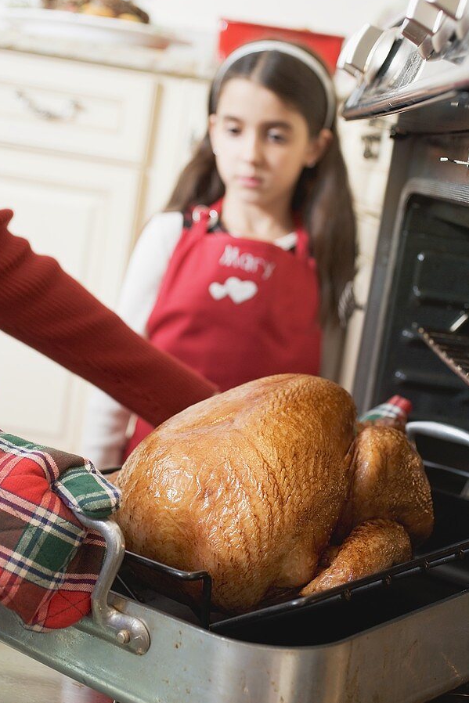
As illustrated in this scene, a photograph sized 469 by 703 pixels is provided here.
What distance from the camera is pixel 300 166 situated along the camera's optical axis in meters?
1.82

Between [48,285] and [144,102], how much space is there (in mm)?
1209

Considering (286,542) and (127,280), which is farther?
(127,280)

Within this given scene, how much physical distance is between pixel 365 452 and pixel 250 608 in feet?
0.58

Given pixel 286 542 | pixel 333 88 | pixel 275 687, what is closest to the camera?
pixel 275 687

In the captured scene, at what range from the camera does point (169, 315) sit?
68.9 inches

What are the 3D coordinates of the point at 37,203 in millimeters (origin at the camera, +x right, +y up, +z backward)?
(-458, 342, -2228)

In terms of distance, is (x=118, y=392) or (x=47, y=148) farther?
(x=47, y=148)

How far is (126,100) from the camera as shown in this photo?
2196 mm

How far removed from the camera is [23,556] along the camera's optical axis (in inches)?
23.4

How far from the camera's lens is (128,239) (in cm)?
226

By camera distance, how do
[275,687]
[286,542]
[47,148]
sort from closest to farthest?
1. [275,687]
2. [286,542]
3. [47,148]

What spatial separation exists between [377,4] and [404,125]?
2132 millimetres

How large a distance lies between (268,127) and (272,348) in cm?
40

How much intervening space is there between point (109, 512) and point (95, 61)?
175 centimetres

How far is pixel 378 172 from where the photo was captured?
151 cm

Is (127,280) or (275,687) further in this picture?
(127,280)

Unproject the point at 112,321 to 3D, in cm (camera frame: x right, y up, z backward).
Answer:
(-14, 3, -111)

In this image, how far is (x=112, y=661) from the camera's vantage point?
2.05 ft

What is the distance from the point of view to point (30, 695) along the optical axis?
744 mm

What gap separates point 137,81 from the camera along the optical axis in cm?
219

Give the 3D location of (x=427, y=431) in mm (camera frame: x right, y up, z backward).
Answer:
(236, -98, -1173)

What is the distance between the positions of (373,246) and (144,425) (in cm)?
51
